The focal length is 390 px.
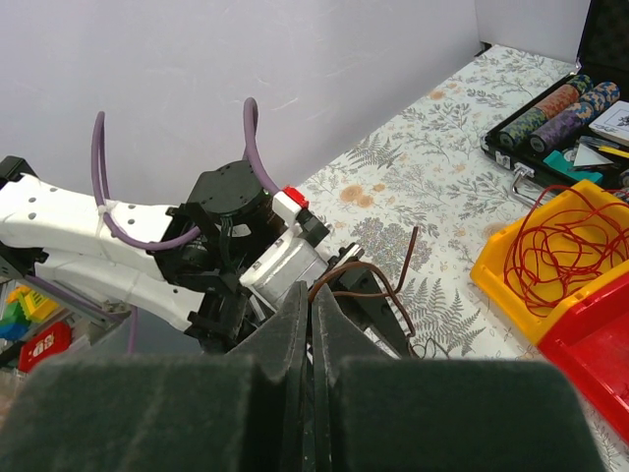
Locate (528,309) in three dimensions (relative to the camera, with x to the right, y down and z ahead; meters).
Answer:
(0.247, 0.080, 0.444)

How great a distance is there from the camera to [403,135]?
792mm

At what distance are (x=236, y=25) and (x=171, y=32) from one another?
0.357 feet

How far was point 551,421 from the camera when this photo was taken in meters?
0.030

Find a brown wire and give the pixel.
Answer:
(386, 281)

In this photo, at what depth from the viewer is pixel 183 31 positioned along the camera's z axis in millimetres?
623

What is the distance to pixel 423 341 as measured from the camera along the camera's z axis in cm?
51.8

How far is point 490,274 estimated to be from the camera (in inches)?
19.20

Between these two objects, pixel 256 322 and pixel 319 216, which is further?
pixel 319 216

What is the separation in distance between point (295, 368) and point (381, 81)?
871 millimetres

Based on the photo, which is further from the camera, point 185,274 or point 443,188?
point 443,188

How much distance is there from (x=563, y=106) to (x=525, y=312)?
378 mm

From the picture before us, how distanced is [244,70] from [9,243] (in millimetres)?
474

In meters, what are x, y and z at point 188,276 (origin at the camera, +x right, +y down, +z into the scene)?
(-0.121, 0.035, 0.368)

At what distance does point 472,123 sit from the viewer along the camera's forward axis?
0.732 meters

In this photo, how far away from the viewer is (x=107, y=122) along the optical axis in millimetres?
648

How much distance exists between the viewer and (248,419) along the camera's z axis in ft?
0.119

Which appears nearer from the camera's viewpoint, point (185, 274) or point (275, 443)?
point (275, 443)
